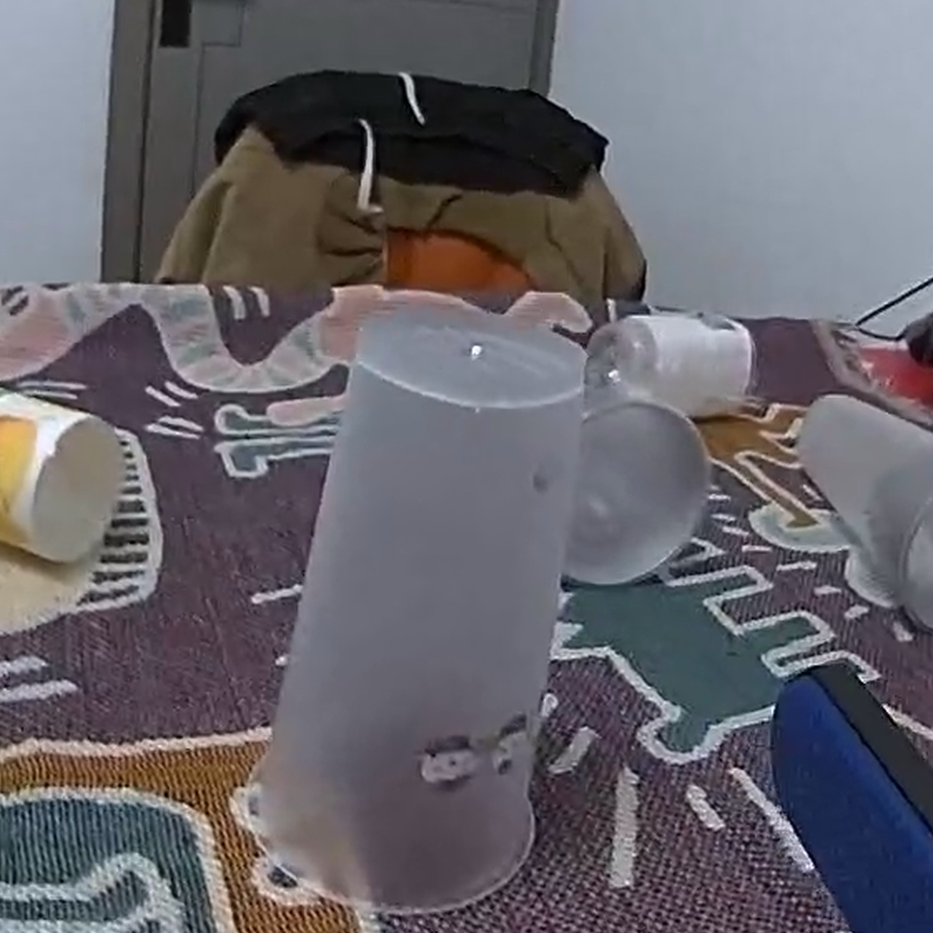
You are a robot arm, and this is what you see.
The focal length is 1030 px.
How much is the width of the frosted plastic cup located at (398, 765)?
Roughly 0.065 metres.
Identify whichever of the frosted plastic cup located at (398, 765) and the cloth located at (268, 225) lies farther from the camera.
I'd go with the cloth.
